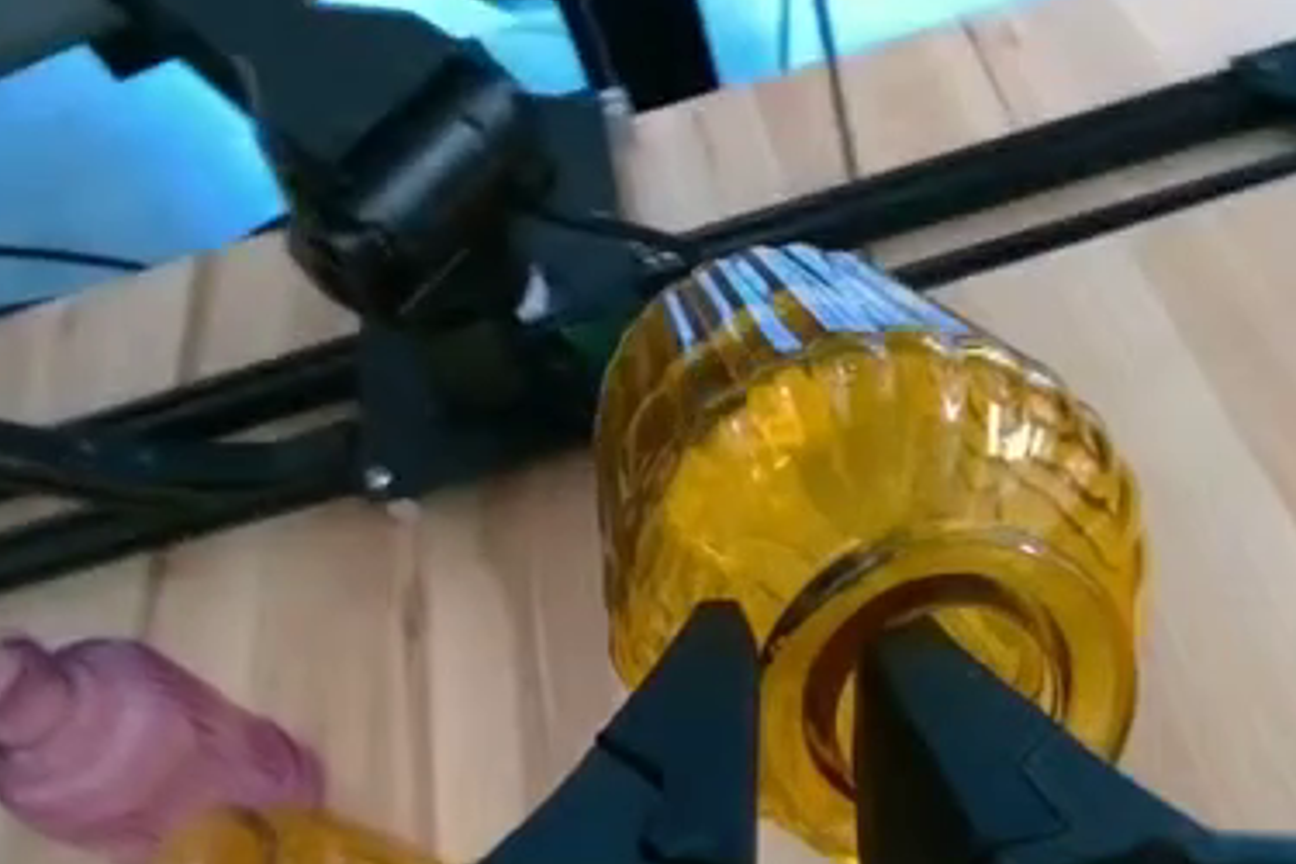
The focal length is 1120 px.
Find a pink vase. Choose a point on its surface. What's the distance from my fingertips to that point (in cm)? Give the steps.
Where the fingertips would meet: at (795, 646), depth ~ 10.9 cm
Pink vase: at (122, 744), depth ~ 32.1 cm
Ahead = object depth - fingertip depth = 32.1 - 10.9 = 21.2 cm
Right of the fingertips ~ -17.3 cm
Down from the fingertips ~ 6.5 cm
Straight-line distance = sqrt(ahead**2 + right**2 + down**2) = sqrt(21.2**2 + (-17.3)**2 + 6.5**2) = 28.1 cm
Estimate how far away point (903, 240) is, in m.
0.467
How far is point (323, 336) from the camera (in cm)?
53.6
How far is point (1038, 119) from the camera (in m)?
0.482
